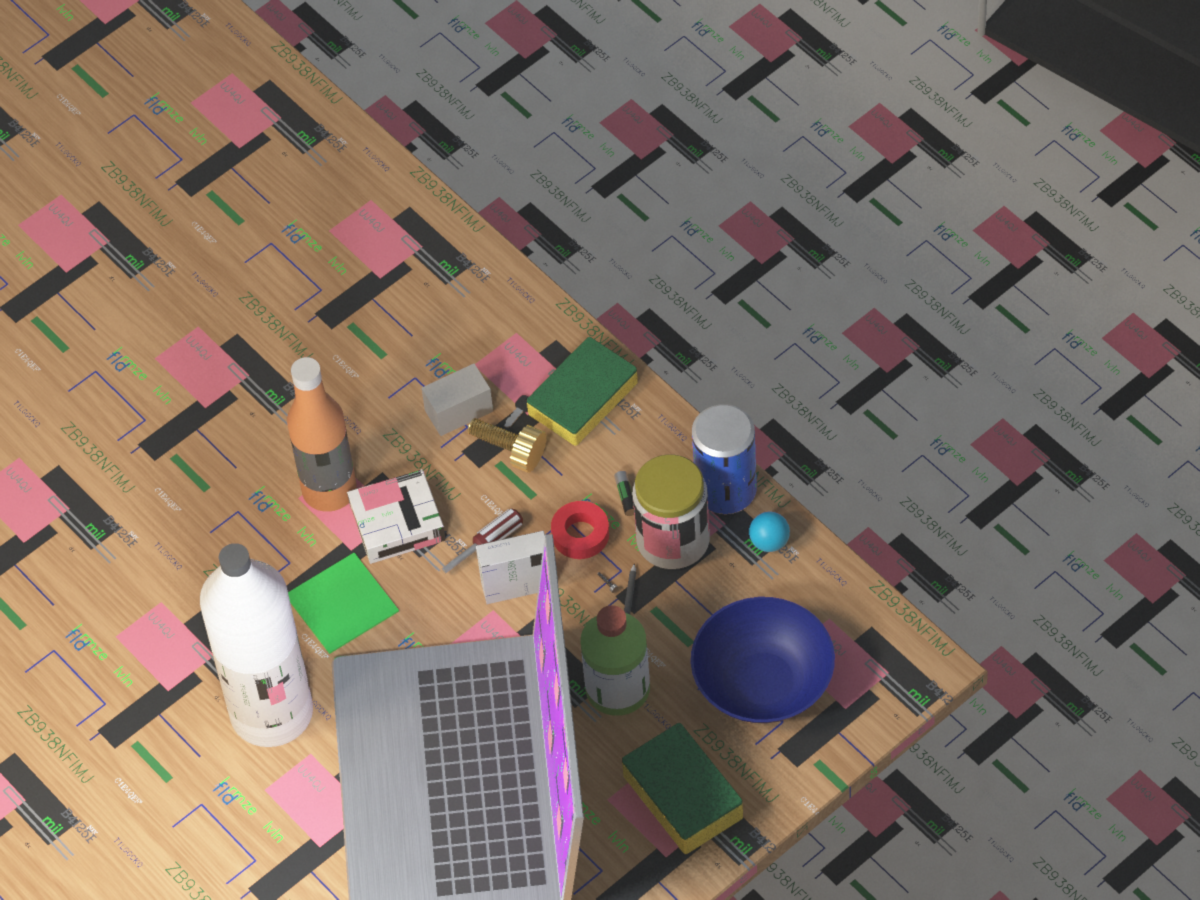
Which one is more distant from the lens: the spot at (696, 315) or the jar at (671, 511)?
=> spot at (696, 315)
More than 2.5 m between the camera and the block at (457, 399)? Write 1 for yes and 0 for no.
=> 1
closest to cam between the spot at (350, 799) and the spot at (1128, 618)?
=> spot at (350, 799)
